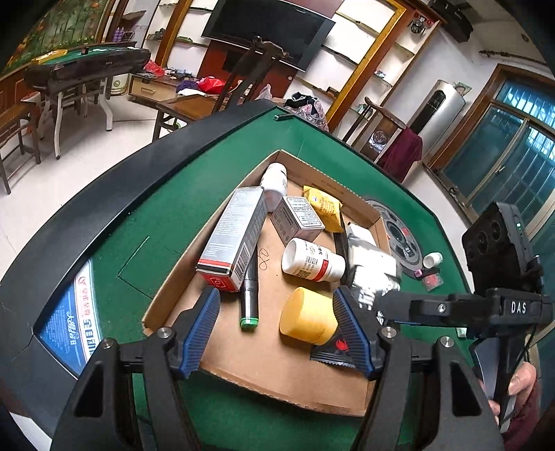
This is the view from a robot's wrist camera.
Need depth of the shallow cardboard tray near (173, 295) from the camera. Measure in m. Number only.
0.133

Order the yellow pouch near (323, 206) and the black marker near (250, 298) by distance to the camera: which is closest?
black marker

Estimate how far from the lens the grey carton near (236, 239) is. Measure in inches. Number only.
6.2

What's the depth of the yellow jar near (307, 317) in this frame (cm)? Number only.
14.0

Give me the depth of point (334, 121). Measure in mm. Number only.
1995

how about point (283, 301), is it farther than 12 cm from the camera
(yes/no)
yes

